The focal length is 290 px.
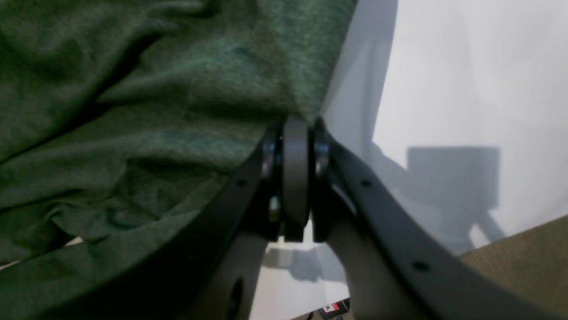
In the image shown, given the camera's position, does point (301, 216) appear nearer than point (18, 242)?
Yes

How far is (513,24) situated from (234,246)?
15.7cm

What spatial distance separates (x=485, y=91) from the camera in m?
0.136

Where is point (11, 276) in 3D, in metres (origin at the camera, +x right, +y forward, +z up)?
(-0.189, 0.210, -0.081)

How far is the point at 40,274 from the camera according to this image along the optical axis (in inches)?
8.06

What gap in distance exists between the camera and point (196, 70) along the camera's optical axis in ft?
0.492

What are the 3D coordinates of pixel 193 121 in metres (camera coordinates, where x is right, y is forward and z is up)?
(-0.049, 0.162, 0.021)

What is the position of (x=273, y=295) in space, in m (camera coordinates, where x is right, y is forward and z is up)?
(-0.006, 0.186, -0.088)

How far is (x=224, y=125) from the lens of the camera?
158 millimetres

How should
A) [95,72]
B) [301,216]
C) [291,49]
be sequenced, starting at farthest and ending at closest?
[95,72]
[291,49]
[301,216]

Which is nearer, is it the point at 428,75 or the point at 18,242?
the point at 428,75

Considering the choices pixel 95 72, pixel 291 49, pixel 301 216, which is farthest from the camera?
pixel 95 72

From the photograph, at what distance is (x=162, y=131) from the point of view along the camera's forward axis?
167 mm

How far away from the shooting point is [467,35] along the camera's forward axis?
0.438 feet

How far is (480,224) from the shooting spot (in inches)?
5.84

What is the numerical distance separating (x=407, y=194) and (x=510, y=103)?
0.219 ft

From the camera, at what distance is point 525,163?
13.8cm

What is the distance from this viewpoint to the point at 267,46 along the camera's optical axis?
0.136m

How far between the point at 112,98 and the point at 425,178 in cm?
18.0

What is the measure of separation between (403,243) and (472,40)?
0.405ft

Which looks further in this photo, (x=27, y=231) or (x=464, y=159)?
(x=27, y=231)

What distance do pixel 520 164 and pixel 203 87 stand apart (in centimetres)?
16.6

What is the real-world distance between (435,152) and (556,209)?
0.067 m
